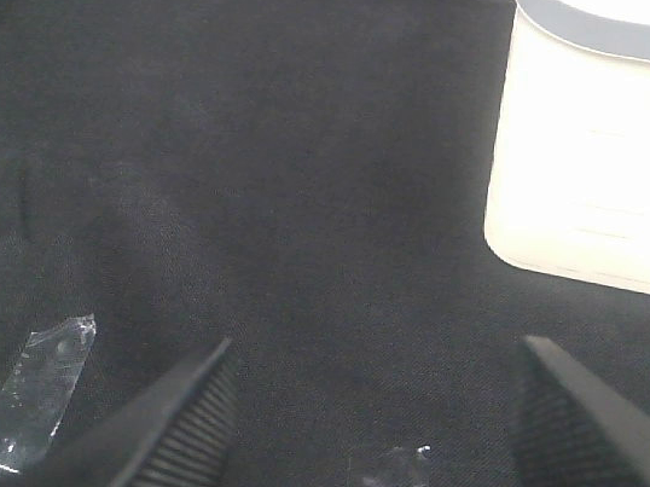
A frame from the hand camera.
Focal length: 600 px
Give me the side offset to the white bin @ 627,186, measured from the fingertips.
a. left 14.5 centimeters
b. right 14.5 centimeters
Answer:
b
tcp to the white bin @ 627,186 along the approach axis, how far
a. 21.8 centimeters
b. 35.1 centimeters
Answer:
a
